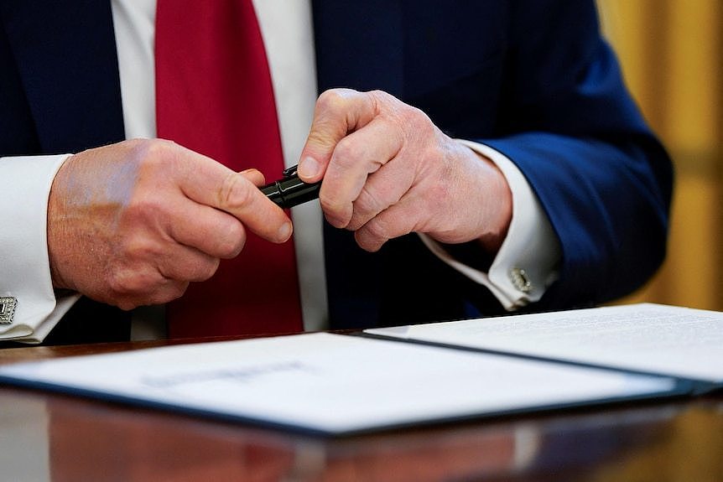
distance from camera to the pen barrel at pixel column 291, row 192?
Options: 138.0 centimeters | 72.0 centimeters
72.0 centimeters
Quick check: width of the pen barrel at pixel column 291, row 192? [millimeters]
15 millimeters
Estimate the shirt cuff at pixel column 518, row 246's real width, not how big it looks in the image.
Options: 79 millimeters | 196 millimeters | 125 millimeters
79 millimeters
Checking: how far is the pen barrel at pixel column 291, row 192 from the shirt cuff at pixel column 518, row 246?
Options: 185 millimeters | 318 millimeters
185 millimeters
